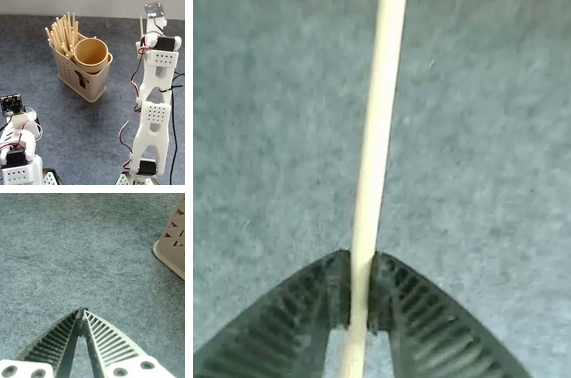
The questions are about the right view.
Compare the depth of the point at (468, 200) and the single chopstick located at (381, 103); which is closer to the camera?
The single chopstick located at (381, 103) is nearer the lens.
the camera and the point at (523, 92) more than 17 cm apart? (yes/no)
Yes.
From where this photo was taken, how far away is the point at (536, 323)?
I'd say 23.5 cm.
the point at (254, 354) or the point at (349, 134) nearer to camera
The point at (254, 354) is closer to the camera.
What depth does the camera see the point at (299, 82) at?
The depth is 23.0 cm.
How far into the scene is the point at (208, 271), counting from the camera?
Somewhere near 22.2 cm.
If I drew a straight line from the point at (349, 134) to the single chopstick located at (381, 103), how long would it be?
The distance is about 11.5 cm.
